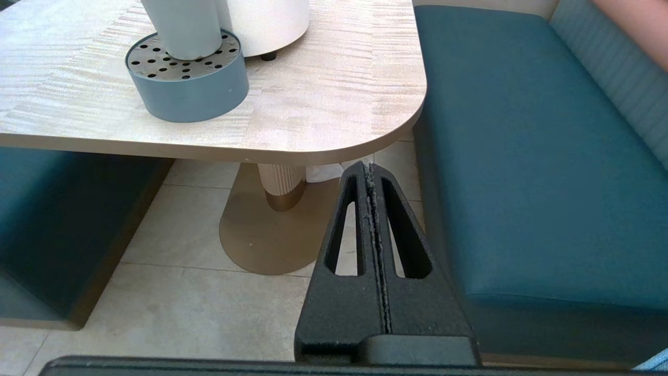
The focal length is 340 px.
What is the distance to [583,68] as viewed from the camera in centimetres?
105.0

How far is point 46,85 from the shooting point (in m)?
0.404

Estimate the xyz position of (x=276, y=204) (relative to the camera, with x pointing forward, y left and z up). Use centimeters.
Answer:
(117.7, 20.1, -5.7)

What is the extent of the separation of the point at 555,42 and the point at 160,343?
5.101 feet

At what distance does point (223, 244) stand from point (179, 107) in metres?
0.837

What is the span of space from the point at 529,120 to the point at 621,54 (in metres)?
0.366

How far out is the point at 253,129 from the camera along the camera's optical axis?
357 millimetres

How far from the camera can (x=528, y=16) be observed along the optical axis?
4.108 ft

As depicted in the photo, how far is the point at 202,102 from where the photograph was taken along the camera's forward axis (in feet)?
1.149

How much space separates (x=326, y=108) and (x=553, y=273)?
0.515m

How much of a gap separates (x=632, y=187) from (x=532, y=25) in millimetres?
769

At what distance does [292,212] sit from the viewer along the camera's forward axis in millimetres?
1198

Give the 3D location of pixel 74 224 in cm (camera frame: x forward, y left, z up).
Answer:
(83.8, 64.9, -9.1)

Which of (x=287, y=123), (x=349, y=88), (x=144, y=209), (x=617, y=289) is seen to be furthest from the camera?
(x=144, y=209)

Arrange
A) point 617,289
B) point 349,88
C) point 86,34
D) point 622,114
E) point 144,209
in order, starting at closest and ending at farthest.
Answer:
point 349,88
point 86,34
point 617,289
point 622,114
point 144,209

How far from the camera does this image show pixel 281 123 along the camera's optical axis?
36.4 cm

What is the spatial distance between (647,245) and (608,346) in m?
0.233

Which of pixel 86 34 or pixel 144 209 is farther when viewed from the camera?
pixel 144 209

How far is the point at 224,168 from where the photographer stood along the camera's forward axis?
4.373ft

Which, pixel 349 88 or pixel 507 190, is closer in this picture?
pixel 349 88

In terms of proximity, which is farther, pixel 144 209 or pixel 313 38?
pixel 144 209

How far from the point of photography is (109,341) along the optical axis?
0.919m

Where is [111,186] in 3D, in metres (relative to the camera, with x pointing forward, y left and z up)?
(0.968, 0.640, 0.007)
